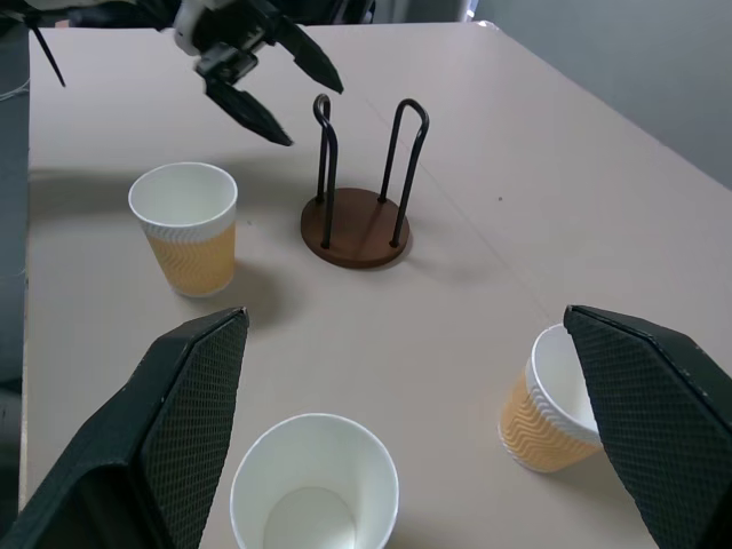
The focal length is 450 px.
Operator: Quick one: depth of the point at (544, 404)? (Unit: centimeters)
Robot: About 25.7 centimeters.
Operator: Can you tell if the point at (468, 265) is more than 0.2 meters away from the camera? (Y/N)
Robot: Y.
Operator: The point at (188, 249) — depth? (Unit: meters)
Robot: About 0.326 meters.
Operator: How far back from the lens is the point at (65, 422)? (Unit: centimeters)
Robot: About 29.1 centimeters.
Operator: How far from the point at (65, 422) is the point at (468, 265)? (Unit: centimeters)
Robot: About 34.0 centimeters.
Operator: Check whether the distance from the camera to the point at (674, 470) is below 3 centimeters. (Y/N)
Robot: N.
